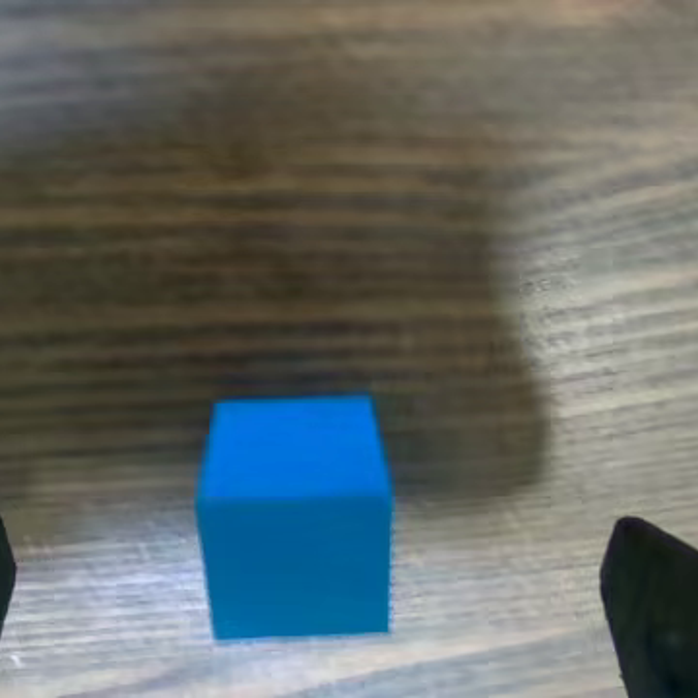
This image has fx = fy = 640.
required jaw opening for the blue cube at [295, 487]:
2.5 cm
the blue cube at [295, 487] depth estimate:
8.3 cm
